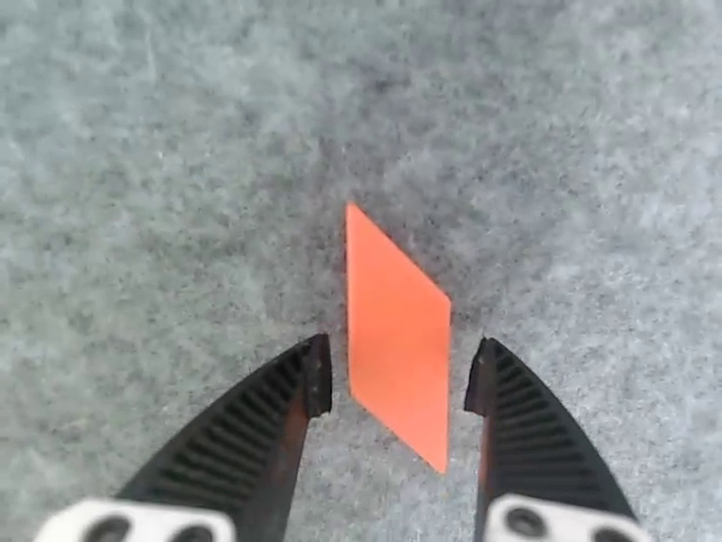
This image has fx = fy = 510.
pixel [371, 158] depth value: 124 millimetres
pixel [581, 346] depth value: 139 millimetres
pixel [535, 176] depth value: 129 millimetres
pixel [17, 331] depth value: 124 millimetres
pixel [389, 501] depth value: 142 millimetres
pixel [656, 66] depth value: 127 millimetres
